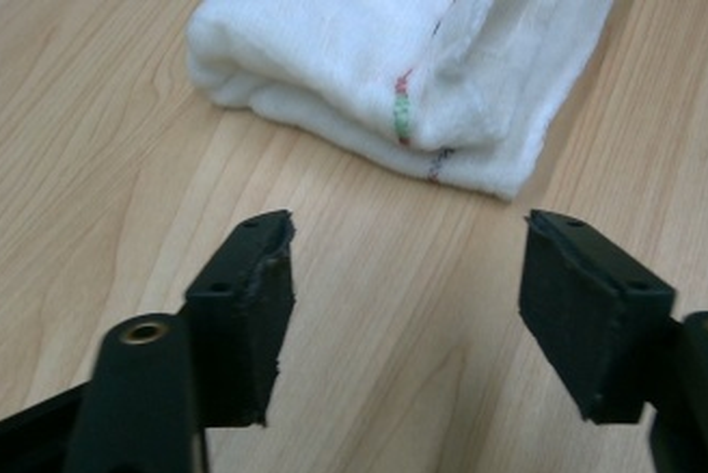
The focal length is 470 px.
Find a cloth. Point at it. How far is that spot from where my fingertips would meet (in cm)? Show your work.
Where the fingertips would meet: pixel (398, 239), depth ≈ 10.8 cm
Cloth: pixel (352, 65), depth ≈ 15.1 cm
Forward = object depth − fingertip depth = 15.1 − 10.8 = 4.3 cm
Right of the fingertips ≈ -1.3 cm
Down from the fingertips ≈ -5.8 cm
Straight-line distance = √(forward² + right² + down²) = √(4.3² + (-1.3)² + (-5.8)²) = 7.3 cm
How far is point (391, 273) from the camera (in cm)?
14.7
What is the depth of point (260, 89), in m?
0.176
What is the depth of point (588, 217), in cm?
14.8
